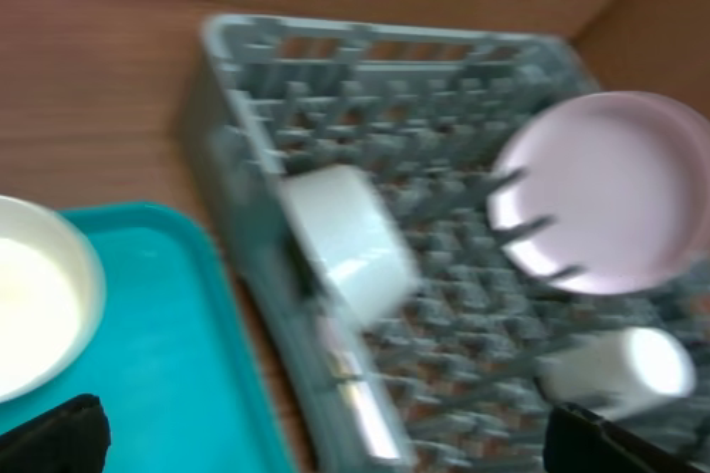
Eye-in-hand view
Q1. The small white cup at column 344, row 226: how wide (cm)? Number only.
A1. 5.4

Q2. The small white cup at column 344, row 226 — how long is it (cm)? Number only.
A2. 10.1

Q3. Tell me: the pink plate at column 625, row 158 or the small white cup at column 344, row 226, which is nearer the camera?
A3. small white cup

